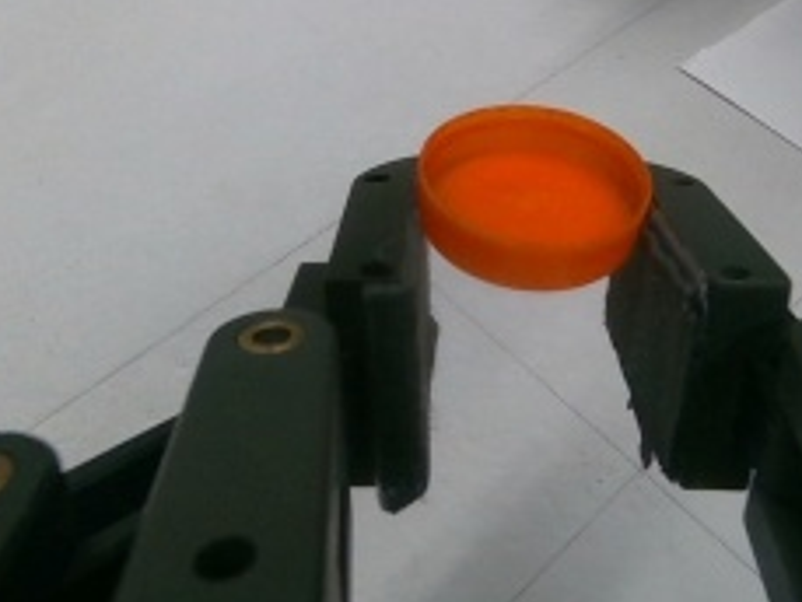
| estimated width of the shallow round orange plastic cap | 0.03 m. |
